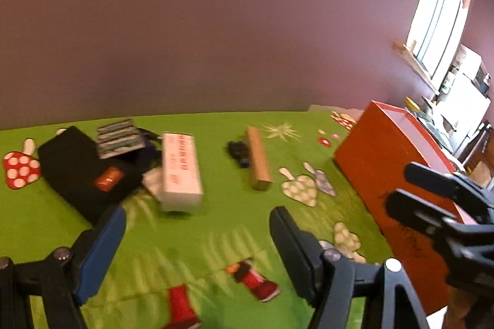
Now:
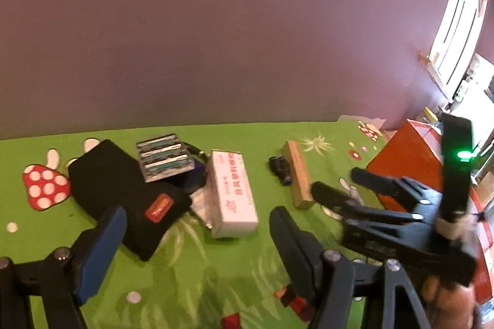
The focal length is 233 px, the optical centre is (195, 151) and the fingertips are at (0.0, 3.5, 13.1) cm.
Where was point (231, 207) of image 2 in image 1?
[175, 180]
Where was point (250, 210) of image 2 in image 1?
[194, 183]
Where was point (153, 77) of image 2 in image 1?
[115, 72]
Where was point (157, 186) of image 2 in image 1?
[109, 162]
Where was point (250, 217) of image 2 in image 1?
[193, 189]
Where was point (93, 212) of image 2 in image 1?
[59, 188]
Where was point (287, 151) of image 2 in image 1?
[246, 136]
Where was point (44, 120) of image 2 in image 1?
[22, 114]
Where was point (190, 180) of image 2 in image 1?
[142, 159]
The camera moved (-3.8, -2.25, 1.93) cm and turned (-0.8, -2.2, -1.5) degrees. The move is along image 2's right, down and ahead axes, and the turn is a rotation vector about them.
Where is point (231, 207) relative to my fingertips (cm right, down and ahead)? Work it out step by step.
Match in image 1: (175, 180)
Lens distortion: small
Corrected for the turn = (175, 180) rotated by (0.8, 2.2, 1.5) degrees = (183, 176)
Parallax in x = 183 - 231 = -48 px
Pixels from centre = 183 - 195 = -12 px
Depth = (focal length * move right - pixels from centre * move ahead) / parallax = (233 * (-3.8) - (-12) * 1.93) / (-48) = (-885.4 - (-23.16)) / (-48) = -862.24 / (-48) = 18.0 cm
Right of the camera = (x - centre x) * depth / focal length = (231 - 195) * 18.0 / 233 = 2.8 cm
Down from the camera = (y - centre y) * depth / focal length = (207 - 151) * 18.0 / 233 = 4.3 cm
From the fingertips = (right, down, depth) - fingertips = (2.8, 4.3, 18.0) - (0.0, 3.5, 13.1) = (2.8, 0.8, 4.9) cm
Would the fingertips close on that exact spot? no
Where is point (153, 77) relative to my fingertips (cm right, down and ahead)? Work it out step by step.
Match in image 1: (115, 72)
Lens distortion: too large to triangulate
Depth ≈ 24.2 cm
Right of the camera ≈ -4.6 cm
Down from the camera ≈ -8.1 cm
From the fingertips = (right, down, depth) - fingertips = (-4.6, -8.1, 24.2) - (0.0, 3.5, 13.1) = (-4.6, -11.6, 11.1) cm
Would the fingertips close on that exact spot? no
